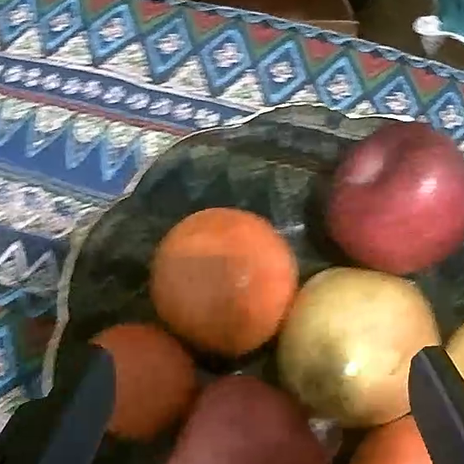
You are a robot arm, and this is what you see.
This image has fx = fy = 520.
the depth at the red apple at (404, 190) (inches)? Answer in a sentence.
The red apple at (404, 190) sits 8.2 inches from the camera.
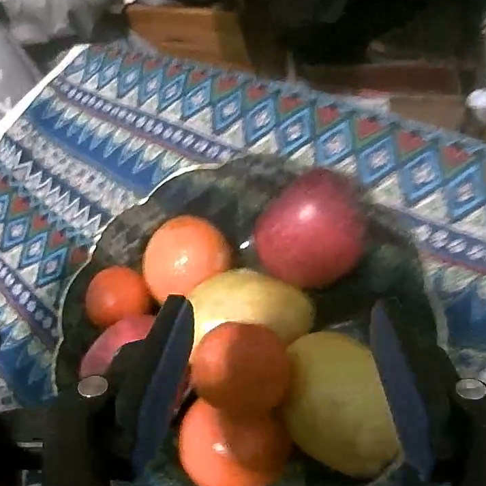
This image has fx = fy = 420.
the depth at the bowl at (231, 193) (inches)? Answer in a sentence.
The bowl at (231, 193) sits 12.9 inches from the camera.
